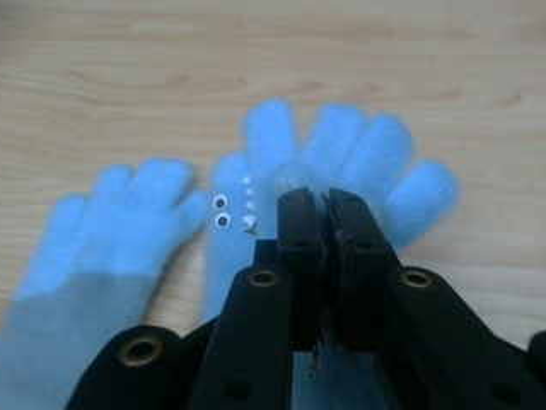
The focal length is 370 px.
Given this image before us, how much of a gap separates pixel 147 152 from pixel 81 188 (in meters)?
0.042

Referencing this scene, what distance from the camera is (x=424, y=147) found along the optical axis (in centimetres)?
20.0

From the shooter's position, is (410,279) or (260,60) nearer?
(410,279)

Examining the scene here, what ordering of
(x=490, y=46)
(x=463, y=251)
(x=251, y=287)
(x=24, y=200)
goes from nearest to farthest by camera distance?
(x=251, y=287) → (x=463, y=251) → (x=24, y=200) → (x=490, y=46)

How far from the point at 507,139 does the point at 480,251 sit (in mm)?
73

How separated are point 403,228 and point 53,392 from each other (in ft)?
0.467

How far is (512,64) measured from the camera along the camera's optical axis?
0.228 m

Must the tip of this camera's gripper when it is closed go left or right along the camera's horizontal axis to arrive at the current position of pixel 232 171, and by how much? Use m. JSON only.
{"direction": "left", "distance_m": 0.032}

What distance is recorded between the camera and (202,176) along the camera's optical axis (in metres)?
0.207

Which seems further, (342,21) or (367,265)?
(342,21)

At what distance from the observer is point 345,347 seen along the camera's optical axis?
0.082 metres

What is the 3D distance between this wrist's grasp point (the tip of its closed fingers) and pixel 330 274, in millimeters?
26

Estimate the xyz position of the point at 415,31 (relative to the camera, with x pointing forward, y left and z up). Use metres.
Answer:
(0.255, -0.100, 0.121)

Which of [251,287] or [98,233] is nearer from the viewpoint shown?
[251,287]

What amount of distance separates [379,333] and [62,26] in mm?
356

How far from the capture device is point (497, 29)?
24.7cm

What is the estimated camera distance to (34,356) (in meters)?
0.147

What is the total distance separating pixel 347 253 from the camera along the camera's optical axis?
0.259ft

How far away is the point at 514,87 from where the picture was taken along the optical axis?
216 millimetres

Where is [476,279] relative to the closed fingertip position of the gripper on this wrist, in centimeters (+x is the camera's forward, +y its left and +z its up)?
(4.6, -7.7, -2.6)

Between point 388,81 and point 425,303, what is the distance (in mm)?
197

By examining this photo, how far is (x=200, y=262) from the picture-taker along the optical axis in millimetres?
179

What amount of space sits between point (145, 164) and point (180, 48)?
0.382 ft

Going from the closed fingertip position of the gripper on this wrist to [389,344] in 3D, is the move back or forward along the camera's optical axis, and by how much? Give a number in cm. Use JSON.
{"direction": "back", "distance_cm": 3.9}

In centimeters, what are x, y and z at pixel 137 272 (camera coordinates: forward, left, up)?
(16.3, 5.9, -2.9)

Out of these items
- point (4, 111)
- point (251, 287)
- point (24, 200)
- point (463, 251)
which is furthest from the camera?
point (4, 111)

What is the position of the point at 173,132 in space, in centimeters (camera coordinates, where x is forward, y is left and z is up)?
(22.9, 6.1, 4.5)
